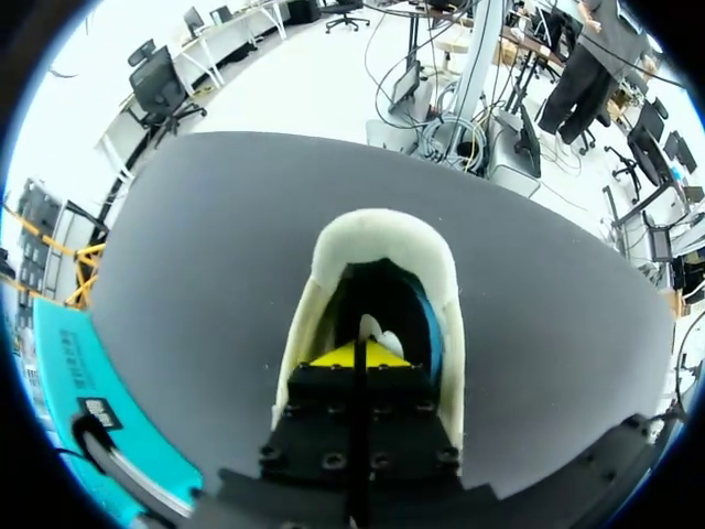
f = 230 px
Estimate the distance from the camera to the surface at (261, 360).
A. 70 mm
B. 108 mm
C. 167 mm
C
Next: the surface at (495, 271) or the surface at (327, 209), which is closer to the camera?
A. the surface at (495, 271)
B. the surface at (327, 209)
A
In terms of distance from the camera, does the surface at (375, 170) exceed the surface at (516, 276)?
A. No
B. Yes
B
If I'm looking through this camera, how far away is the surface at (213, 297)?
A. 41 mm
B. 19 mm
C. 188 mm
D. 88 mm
C
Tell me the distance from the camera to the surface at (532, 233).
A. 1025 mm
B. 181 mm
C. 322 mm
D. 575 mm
B
